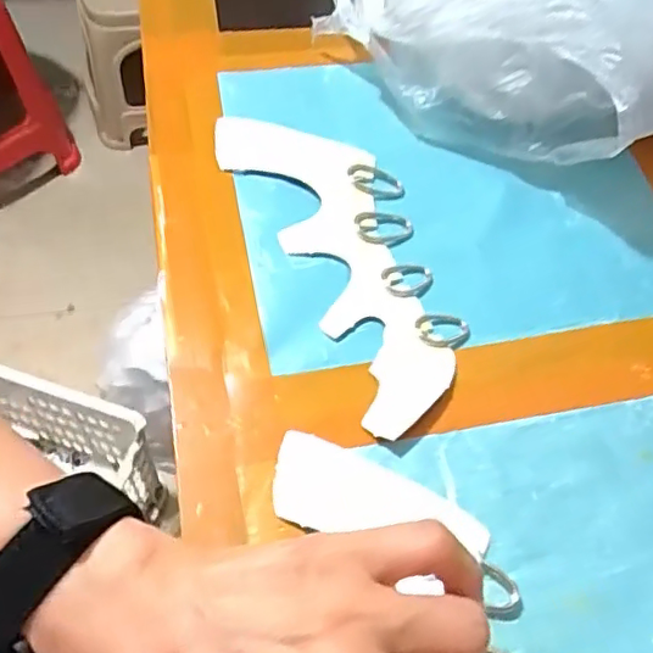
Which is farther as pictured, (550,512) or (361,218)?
(361,218)

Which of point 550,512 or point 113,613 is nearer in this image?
point 113,613

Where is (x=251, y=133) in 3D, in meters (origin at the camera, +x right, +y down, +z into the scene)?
(-0.044, -0.115, 0.405)

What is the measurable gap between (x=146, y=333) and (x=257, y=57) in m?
0.602

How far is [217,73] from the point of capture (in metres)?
0.440

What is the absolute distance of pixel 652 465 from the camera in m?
0.316

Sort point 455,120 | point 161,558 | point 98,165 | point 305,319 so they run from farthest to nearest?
point 98,165, point 455,120, point 305,319, point 161,558

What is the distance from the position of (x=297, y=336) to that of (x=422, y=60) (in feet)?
0.627

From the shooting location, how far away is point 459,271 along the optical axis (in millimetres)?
368

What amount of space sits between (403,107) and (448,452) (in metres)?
0.212

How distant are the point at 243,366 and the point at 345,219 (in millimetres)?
105

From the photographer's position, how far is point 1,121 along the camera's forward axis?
140.5cm

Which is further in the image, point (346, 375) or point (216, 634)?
point (346, 375)

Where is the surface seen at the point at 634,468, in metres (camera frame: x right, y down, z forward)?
(0.142, 0.066, 0.315)

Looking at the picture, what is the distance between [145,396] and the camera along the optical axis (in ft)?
3.082

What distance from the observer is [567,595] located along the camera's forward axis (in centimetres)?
28.3

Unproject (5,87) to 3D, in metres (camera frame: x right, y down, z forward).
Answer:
(-0.642, -0.479, 1.363)

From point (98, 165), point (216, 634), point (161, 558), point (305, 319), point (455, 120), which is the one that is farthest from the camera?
point (98, 165)

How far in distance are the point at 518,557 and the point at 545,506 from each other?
28mm

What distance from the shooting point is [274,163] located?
39.2 centimetres

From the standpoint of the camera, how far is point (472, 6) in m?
0.369

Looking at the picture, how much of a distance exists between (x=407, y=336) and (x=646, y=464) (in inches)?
4.94

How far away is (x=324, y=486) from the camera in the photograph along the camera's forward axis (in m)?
0.297
